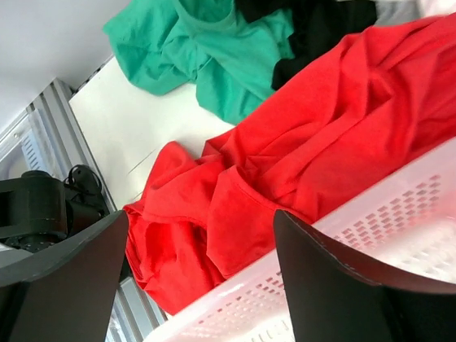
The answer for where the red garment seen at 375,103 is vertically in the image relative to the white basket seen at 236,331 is up.
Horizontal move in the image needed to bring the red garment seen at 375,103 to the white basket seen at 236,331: left.
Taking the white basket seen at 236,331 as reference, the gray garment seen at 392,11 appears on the right side in the photo.
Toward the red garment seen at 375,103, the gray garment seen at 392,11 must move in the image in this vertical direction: down.
